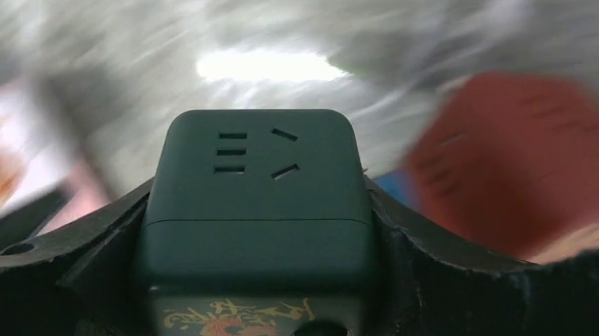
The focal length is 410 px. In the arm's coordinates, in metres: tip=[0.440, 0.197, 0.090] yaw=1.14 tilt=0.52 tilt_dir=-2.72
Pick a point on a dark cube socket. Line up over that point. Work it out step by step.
Dark cube socket: pixel (256, 273)
Spot straight below the gripper: (325, 96)
Gap right in the image ≈ 0.025 m, ignoring height (the point only appears left of the landing spot because of the viewpoint)
Gap up in the image ≈ 0.022 m, ignoring height (the point only appears below the landing spot because of the viewpoint)
Image right, in the arm's axes = (cos(yaw), sin(yaw)) = (cos(1.14), sin(1.14)) = (0.418, 0.909)
Image up, in the arm's axes = (-sin(yaw), cos(yaw)) = (-0.909, 0.418)
Move = gap right × image right + gap up × image up = 0.025 × (0.418, 0.909) + 0.022 × (-0.909, 0.418) = (-0.010, 0.032) m
Goal = tip + move = (0.440, 0.197) + (-0.010, 0.032) = (0.430, 0.229) m
Length of the move = √((-0.010)² + 0.032²) = 0.034 m
Lined up before the move (within 0.02 m)? 0.034 ≥ 0.02, so no
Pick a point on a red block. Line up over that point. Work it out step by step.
Red block: pixel (503, 168)
Spot straight below the gripper: (325, 96)
Gap right in the image ≈ 0.075 m
Gap up in the image ≈ 0.020 m, ignoring height (the point only appears below the landing spot because of the viewpoint)
Image right, in the arm's axes = (cos(yaw), sin(yaw)) = (cos(1.14), sin(1.14)) = (0.418, 0.909)
Image up, in the arm's axes = (-sin(yaw), cos(yaw)) = (-0.909, 0.418)
Move = gap right × image right + gap up × image up = 0.075 × (0.418, 0.909) + 0.020 × (-0.909, 0.418) = (0.013, 0.077) m
Goal = tip + move = (0.440, 0.197) + (0.013, 0.077) = (0.453, 0.274) m
Length of the move = √(0.013² + 0.077²) = 0.078 m
Lined up before the move (within 0.02 m)? 0.078 ≥ 0.02, so no
